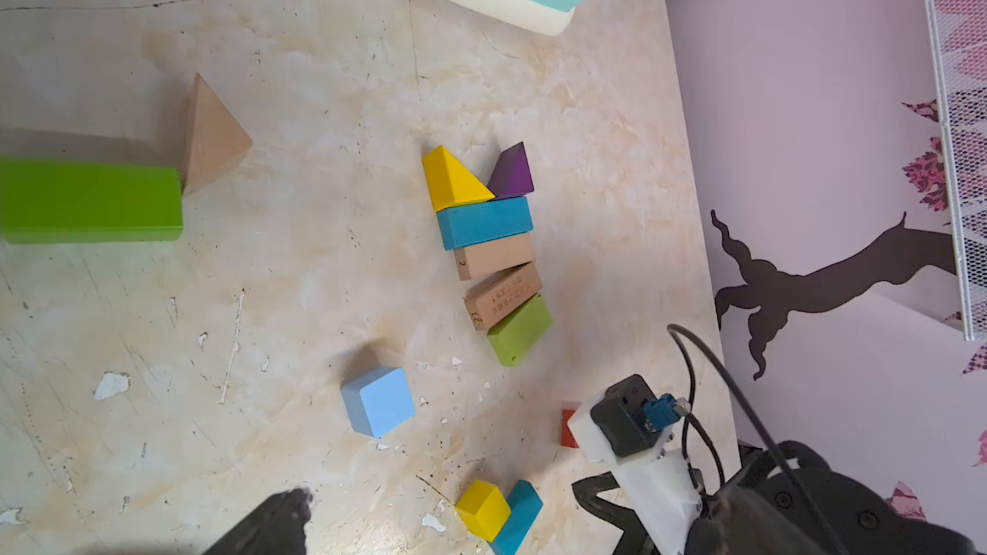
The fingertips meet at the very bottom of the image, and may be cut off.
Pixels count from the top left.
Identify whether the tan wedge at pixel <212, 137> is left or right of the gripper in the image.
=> Left
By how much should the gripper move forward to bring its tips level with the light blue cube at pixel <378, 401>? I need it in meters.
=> ~0.142m
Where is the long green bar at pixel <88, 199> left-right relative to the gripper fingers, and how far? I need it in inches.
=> Left by 7.1in
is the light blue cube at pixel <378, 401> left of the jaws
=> Yep
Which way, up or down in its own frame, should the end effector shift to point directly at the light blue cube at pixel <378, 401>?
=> Down
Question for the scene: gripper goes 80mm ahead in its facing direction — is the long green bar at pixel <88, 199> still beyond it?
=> Yep
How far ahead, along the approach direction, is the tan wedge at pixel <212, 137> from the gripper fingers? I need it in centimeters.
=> ~16.8cm
